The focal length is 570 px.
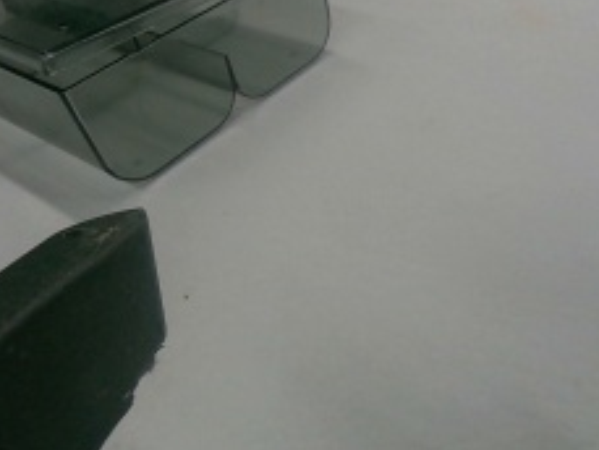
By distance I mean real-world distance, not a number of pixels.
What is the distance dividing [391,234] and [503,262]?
0.04 metres

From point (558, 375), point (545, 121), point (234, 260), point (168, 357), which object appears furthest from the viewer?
point (545, 121)

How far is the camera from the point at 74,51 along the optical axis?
0.620ft

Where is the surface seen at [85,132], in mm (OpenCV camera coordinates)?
(-69, -30, 200)

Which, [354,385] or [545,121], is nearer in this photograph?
[354,385]

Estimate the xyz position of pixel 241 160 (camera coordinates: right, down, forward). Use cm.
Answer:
(-2.0, -2.4, 21.7)

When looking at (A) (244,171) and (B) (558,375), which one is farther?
(A) (244,171)

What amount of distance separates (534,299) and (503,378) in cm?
2.7

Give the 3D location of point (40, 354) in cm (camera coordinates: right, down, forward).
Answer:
(-2.7, 1.4, 6.6)

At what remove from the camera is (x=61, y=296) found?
0.07 m

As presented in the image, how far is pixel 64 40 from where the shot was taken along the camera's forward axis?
19.1 cm

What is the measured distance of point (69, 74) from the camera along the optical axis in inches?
7.49

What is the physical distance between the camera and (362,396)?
13.8cm

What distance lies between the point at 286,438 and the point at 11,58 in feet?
0.49

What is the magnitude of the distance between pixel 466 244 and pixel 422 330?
1.33 inches

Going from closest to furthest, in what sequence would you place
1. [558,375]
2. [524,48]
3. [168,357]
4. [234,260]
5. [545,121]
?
[558,375] → [168,357] → [234,260] → [545,121] → [524,48]

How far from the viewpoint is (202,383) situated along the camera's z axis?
0.495ft

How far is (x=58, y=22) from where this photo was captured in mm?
203

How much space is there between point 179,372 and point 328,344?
0.04 m

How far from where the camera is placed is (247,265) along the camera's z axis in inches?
7.02

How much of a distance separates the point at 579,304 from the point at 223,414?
0.317 ft

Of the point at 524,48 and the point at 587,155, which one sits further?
the point at 524,48

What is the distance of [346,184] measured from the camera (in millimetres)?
196
